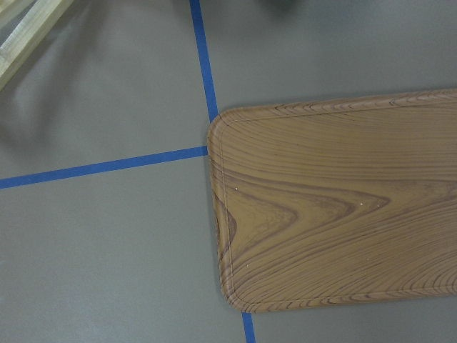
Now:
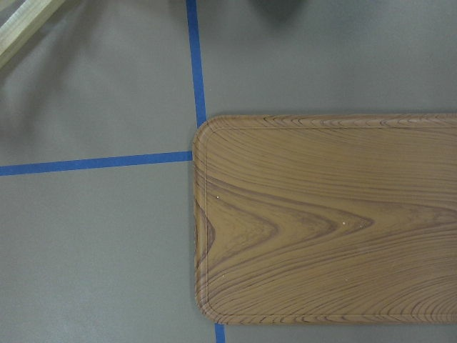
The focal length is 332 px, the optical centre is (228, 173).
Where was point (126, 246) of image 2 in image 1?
[149, 244]
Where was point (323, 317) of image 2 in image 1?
[348, 297]
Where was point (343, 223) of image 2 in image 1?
[361, 204]
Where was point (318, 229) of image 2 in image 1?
[337, 212]
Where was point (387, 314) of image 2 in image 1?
[409, 288]
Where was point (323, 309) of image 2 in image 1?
[347, 290]
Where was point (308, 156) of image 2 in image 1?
[322, 141]
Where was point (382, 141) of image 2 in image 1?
[392, 121]
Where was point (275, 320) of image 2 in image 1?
[301, 304]
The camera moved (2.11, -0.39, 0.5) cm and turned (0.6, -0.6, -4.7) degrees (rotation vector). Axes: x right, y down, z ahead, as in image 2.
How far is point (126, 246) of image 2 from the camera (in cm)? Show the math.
Same point in image 1: (149, 244)
Lens distortion: small
Without the rotation = (149, 244) rotated by (-0.6, 0.6, 4.7) degrees = (147, 241)
Parallax in x = 147 - 126 = 21 px
Pixels from centre = 147 - 228 = -81 px
Depth = (focal length × move right - pixels from centre × move ahead) / parallax = (332 × 2.11 - (-81) × 0.5) / 21 = (700.52 - (-40.5)) / 21 = 741.02 / 21 = 35.3 cm
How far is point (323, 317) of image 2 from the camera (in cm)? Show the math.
Same point in image 1: (348, 297)
Lens distortion: small
Without the rotation = (348, 297) rotated by (-0.6, 0.6, 4.7) degrees = (342, 311)
Parallax in x = 342 - 323 = 19 px
Pixels from centre = 342 - 228 = 114 px
Depth = (focal length × move right - pixels from centre × move ahead) / parallax = (332 × 2.11 - 114 × 0.5) / 19 = (700.52 - 57) / 19 = 643.52 / 19 = 33.9 cm
